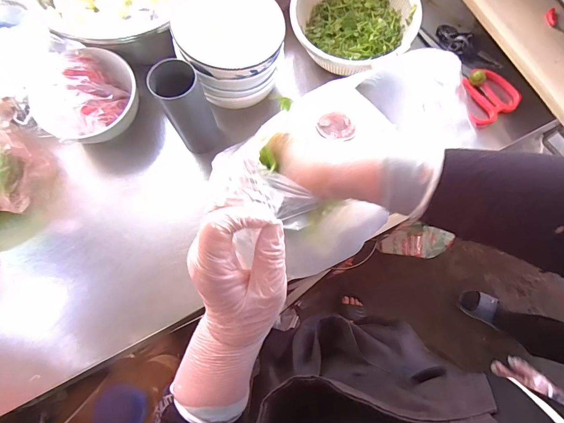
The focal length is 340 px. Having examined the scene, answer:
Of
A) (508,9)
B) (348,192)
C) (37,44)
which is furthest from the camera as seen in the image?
(37,44)

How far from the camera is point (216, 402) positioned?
0.863 ft

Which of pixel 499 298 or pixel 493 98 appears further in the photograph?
pixel 499 298

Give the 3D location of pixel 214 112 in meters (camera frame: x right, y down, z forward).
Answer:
(-0.106, -0.156, 0.548)

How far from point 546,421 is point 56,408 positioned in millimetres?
768

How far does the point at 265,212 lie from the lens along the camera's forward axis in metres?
0.236

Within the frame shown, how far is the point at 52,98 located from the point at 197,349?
0.481 m

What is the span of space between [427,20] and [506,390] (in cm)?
63.9

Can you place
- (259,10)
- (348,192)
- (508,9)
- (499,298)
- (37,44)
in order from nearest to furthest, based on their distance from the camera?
1. (348,192)
2. (259,10)
3. (508,9)
4. (37,44)
5. (499,298)

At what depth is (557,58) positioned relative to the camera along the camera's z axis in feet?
1.568

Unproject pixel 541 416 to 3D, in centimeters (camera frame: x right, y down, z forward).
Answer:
(14.9, 11.8, 18.1)

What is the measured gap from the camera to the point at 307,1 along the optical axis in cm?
64.5

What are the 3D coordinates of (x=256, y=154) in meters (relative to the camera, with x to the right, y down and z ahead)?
(-0.018, -0.040, 0.241)

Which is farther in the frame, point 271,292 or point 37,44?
point 37,44

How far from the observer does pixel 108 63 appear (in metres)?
0.530

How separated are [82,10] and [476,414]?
722 millimetres

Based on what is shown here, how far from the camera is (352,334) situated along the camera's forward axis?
41.9 cm

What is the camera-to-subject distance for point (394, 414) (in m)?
0.200

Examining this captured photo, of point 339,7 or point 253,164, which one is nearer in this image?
point 253,164

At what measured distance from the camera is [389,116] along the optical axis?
0.500 m

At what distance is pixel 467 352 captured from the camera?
1.131m

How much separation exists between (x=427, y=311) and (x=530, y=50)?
0.901 meters

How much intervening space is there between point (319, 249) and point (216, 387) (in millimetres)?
203
